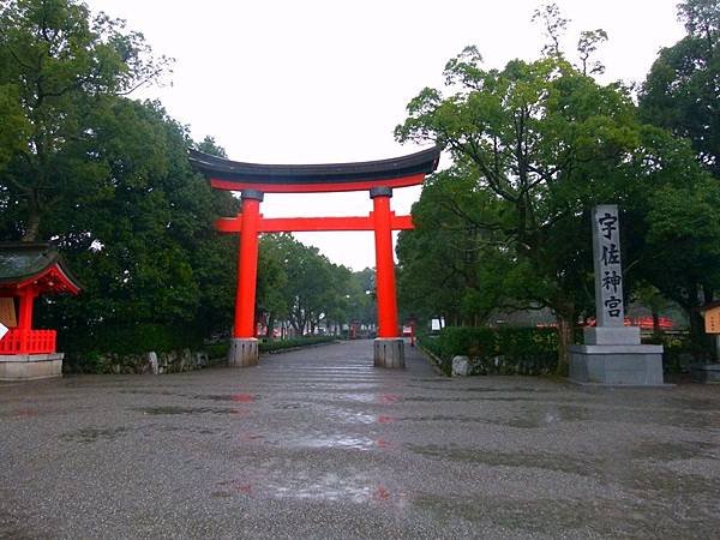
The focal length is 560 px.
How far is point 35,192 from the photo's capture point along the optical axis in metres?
17.4

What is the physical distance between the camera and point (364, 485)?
498 centimetres

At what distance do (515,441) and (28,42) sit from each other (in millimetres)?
16187

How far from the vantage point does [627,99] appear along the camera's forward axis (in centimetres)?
1430

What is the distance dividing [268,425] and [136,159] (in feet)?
40.6

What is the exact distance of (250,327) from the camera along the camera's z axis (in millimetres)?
21812

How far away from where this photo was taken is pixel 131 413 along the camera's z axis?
9164 mm

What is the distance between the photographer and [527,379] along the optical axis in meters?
15.4

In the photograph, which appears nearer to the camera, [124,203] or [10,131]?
[10,131]

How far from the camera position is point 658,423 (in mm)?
8406

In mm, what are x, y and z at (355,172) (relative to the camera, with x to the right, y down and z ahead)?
(-162, -3769, 21531)

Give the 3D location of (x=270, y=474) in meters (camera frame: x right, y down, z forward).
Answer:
(-0.85, 1.95, 5.32)

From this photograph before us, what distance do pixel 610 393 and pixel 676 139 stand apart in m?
6.88

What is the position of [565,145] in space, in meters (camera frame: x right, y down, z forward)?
(5.16, -3.12, 14.02)

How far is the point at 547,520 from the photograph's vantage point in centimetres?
417

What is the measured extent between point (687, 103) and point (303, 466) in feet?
55.6

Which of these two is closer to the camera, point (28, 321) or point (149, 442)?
point (149, 442)

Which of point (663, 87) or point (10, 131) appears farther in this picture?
point (663, 87)

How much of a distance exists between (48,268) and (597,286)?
14.9 metres

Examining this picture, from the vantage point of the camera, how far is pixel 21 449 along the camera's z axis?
639cm

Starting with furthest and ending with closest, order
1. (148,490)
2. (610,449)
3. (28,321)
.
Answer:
1. (28,321)
2. (610,449)
3. (148,490)

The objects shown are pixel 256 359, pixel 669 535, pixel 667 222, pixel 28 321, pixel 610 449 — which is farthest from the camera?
pixel 256 359

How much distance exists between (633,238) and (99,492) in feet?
51.0
